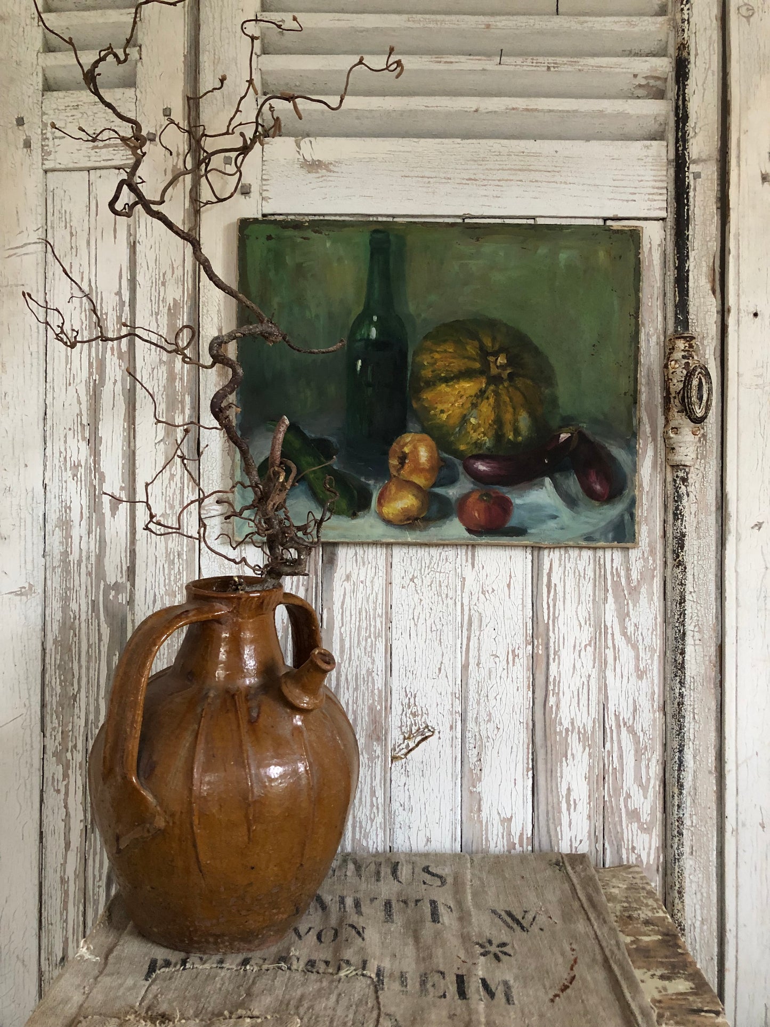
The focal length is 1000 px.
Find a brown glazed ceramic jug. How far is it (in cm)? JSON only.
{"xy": [222, 771], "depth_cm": 93.2}
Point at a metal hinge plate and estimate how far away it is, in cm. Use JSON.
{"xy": [685, 399], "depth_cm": 117.1}
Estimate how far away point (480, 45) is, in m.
1.19
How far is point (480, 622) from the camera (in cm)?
122.3
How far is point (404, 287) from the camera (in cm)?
119.5
